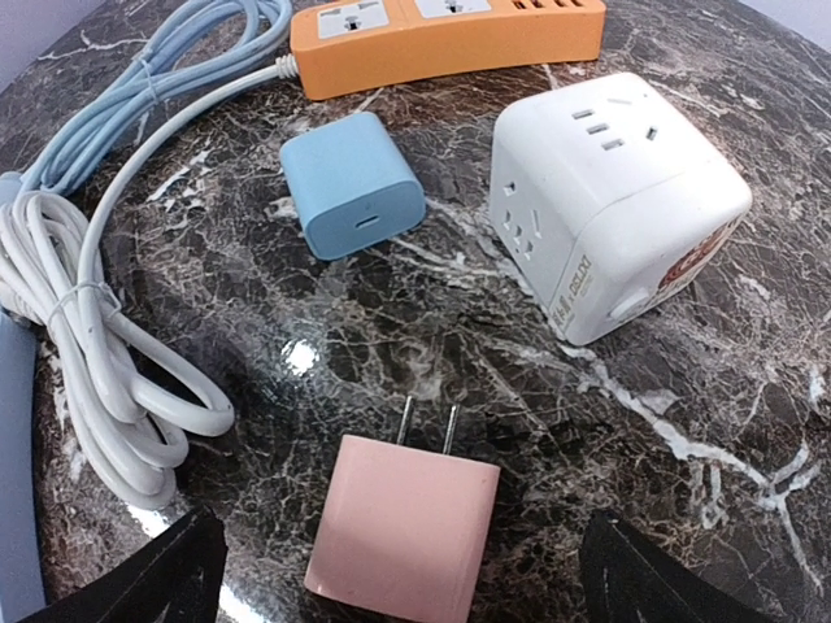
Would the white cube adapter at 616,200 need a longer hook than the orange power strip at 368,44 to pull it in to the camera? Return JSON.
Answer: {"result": "no"}
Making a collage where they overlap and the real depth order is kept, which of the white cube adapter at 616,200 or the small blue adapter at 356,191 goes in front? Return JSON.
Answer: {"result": "the white cube adapter"}
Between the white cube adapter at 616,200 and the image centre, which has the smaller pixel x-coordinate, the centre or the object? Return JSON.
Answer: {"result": "the centre"}
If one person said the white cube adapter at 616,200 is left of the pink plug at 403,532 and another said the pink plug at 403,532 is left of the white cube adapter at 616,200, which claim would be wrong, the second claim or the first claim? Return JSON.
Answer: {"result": "the first claim"}
